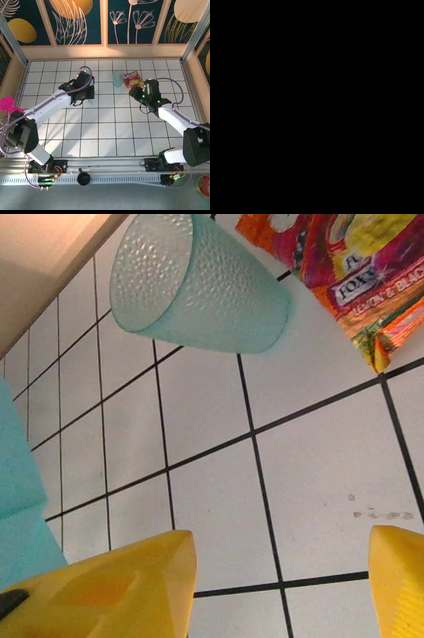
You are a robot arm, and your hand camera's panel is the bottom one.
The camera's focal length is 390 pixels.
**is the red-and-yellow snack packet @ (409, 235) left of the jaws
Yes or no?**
no

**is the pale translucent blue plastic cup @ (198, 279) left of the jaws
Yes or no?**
yes

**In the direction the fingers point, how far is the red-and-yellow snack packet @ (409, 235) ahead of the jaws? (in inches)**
~5.5 inches

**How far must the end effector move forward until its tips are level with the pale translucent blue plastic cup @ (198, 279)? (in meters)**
~0.129 meters

